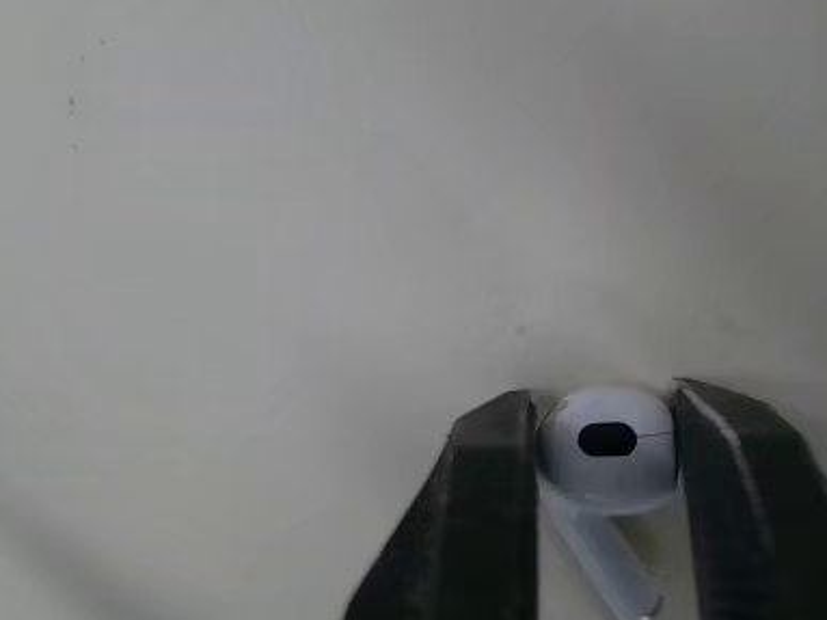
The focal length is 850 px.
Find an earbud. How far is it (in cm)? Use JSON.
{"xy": [607, 454], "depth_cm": 9.6}
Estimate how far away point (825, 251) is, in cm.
9.3
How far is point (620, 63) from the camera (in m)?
0.095
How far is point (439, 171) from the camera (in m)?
0.105
